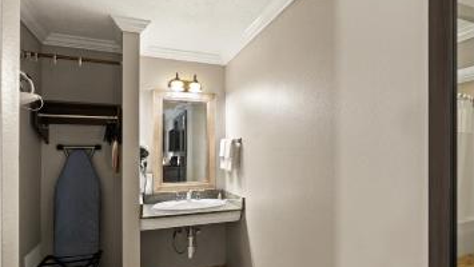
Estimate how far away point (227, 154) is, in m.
3.092
